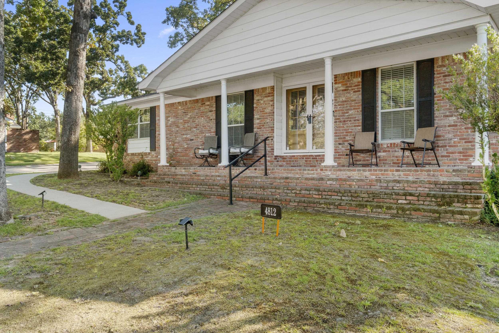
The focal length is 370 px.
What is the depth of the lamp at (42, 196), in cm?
745.0
